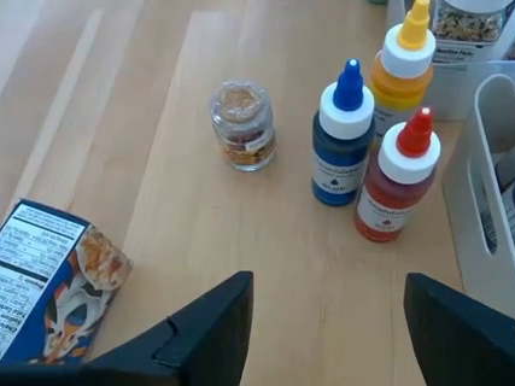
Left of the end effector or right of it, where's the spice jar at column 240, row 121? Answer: left
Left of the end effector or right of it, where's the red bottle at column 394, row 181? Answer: right
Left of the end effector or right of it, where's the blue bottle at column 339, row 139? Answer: right
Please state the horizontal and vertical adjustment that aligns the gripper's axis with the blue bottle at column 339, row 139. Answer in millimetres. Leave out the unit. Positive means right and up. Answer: [14, 26]
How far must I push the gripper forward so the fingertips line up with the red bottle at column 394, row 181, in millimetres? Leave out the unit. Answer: 91
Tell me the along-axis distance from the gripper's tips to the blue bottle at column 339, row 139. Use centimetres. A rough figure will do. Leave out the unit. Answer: 11
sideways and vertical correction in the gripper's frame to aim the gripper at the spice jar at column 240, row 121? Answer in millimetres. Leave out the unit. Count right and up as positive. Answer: [-42, 31]
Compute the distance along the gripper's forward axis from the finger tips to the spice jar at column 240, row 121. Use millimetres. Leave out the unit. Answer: 151
